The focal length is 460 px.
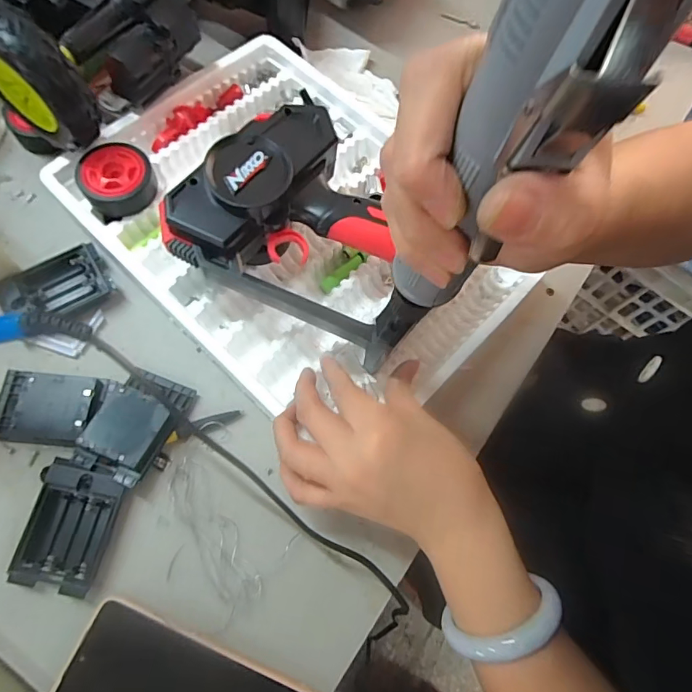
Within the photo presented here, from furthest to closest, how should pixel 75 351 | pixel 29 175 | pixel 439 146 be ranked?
pixel 29 175, pixel 75 351, pixel 439 146

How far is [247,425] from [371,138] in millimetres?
278

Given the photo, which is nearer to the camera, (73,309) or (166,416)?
(166,416)

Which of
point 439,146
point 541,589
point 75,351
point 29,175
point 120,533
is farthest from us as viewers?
point 29,175

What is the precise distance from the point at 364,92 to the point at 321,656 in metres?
0.505

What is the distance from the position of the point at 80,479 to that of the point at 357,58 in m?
0.471

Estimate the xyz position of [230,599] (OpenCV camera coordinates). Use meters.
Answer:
(-0.079, 0.173, 0.296)

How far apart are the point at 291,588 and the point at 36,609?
16.3cm

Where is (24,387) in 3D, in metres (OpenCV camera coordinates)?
(-0.238, 0.032, 0.328)

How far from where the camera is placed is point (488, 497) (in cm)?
25.5

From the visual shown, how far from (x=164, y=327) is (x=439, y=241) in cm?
27.6

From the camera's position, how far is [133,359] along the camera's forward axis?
35.5cm

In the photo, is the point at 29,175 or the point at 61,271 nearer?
the point at 61,271

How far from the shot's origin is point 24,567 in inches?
11.18

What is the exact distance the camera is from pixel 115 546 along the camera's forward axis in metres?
0.299

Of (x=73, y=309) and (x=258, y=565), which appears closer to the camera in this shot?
(x=258, y=565)

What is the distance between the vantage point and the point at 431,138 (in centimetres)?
14.2

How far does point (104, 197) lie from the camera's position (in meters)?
0.357

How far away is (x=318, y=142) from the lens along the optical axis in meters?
0.329

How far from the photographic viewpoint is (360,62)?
0.492 metres

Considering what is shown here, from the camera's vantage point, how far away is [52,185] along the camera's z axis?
0.368 metres

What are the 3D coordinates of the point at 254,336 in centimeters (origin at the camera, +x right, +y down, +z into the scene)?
(-7.3, -0.7, 36.3)

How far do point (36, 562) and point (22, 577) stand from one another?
11 millimetres
